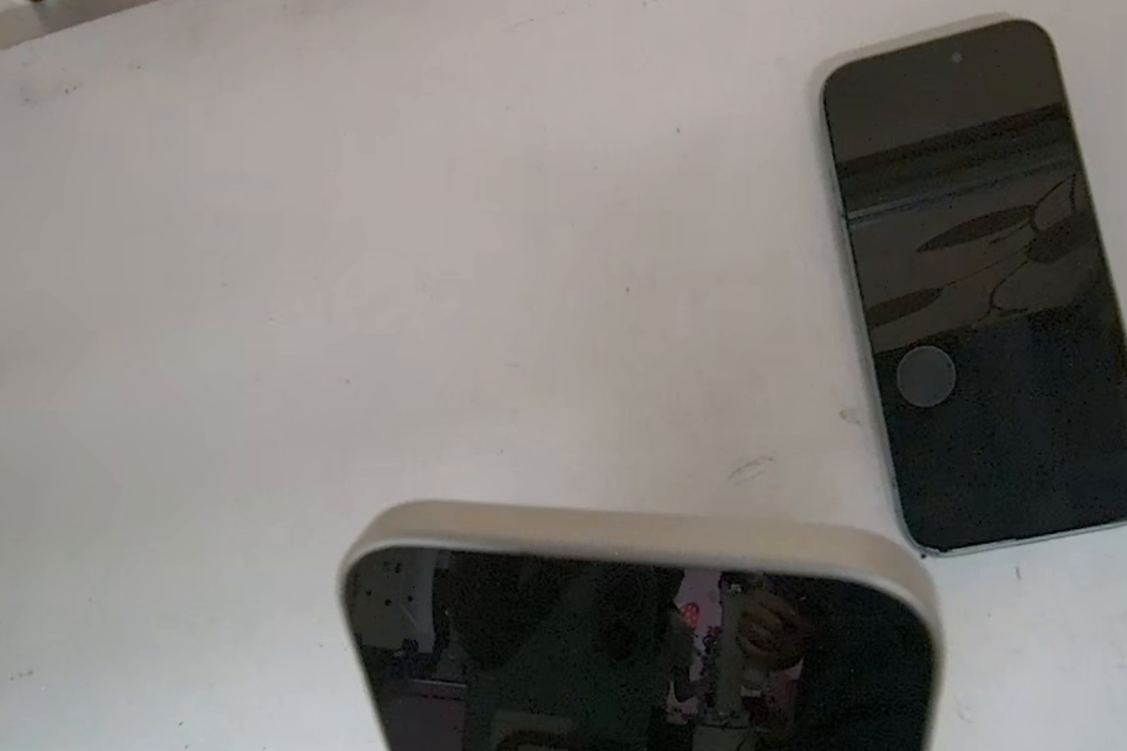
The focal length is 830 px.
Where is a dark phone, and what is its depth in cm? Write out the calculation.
Pixel: (991, 281)
Opposite edges: (931, 39), (1038, 538)
Size in pixels = sqrt((1038 - 931)**2 + (538 - 39)**2) = 510 px
Physical size ~ 15.2 cm
Depth = focal length * physical size / size in pixels = 830 * 15.2 / 510 = 24.7 cm
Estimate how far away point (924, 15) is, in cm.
27.7
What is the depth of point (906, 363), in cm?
25.0
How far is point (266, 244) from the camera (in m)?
0.299
